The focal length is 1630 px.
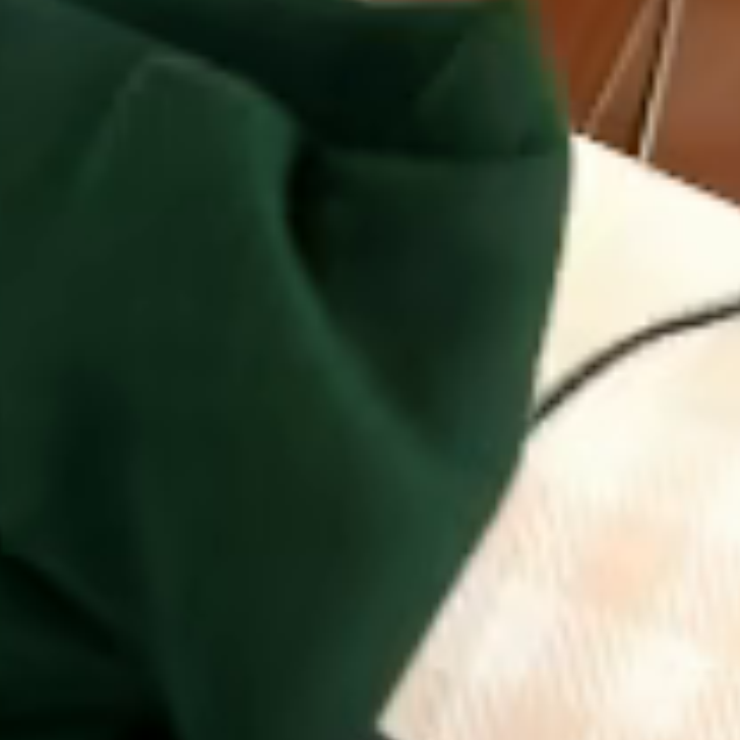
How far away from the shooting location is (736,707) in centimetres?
60.7

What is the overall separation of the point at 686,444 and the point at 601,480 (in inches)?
1.36

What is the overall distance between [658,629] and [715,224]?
0.469ft

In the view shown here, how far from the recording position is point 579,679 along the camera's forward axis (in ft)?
1.863

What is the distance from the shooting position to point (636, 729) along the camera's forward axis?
587 mm

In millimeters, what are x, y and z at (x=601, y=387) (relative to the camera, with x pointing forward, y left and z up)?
(537, -75, -6)

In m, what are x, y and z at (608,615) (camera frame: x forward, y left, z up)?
(0.566, -0.081, -0.084)

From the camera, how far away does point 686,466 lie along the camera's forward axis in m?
0.563

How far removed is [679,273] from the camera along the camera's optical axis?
540mm

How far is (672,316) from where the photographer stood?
0.543 m

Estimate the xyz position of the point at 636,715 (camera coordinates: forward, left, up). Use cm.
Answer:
(58.5, -9.4, -12.3)

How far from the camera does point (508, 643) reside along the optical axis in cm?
54.9

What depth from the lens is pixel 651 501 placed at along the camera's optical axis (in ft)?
1.837

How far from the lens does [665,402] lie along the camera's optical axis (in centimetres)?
55.1
